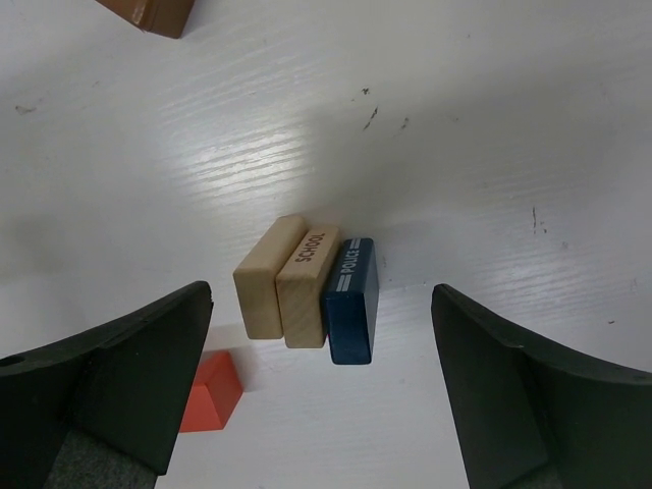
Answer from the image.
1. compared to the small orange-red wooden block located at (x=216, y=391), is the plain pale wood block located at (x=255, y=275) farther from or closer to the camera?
closer
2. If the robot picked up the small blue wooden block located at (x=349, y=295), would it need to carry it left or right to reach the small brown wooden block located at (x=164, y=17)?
left
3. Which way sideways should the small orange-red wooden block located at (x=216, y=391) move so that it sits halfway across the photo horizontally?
right
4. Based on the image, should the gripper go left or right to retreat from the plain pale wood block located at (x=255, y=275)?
right
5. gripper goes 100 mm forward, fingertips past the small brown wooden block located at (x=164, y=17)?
yes
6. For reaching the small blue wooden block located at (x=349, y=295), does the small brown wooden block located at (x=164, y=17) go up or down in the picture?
down
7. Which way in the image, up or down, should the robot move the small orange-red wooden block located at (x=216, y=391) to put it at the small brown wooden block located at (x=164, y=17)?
up
